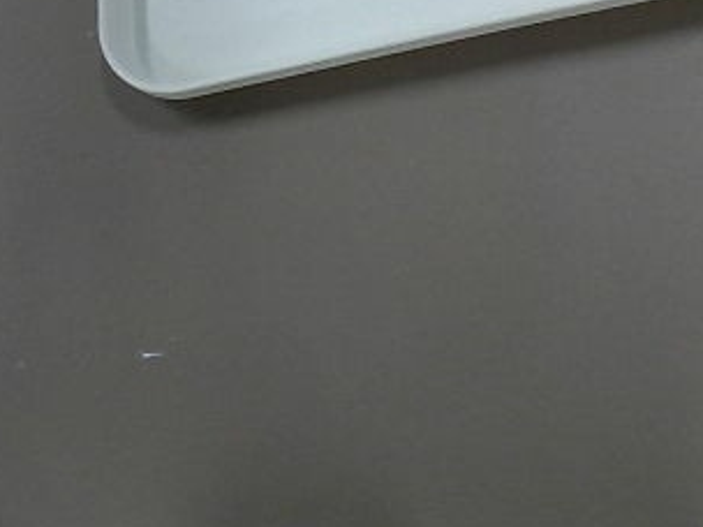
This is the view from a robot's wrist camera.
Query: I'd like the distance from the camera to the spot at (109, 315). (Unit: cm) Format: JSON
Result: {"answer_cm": 38.6}
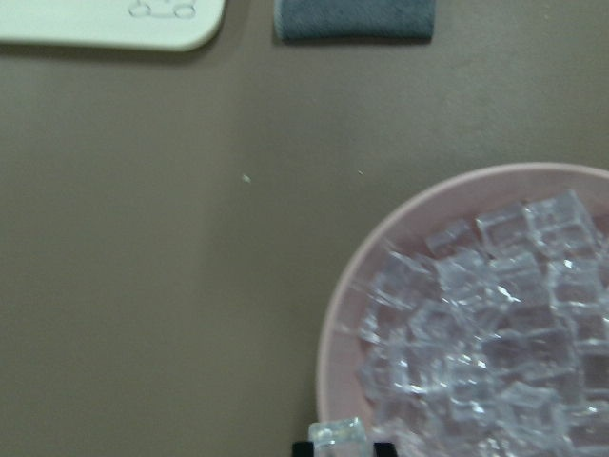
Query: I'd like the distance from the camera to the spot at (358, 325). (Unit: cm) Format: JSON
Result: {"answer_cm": 23.8}
